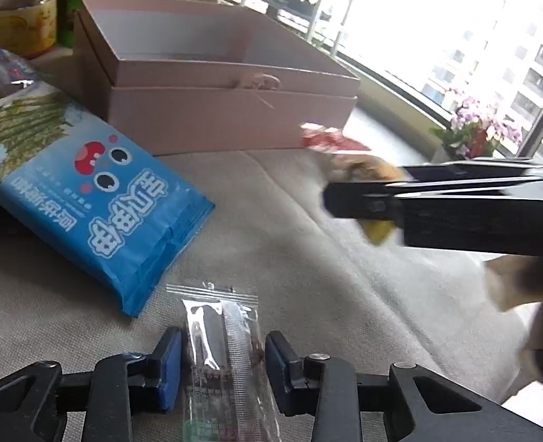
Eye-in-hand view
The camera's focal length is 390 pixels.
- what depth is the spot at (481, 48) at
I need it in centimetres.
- 200.7 centimetres
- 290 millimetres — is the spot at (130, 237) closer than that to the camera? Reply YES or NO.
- YES
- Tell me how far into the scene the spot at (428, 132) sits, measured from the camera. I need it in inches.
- 77.7 inches
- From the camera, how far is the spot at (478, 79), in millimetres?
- 2088 millimetres
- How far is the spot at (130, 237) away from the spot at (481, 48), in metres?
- 2.537 metres
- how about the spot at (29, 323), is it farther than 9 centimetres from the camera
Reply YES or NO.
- YES
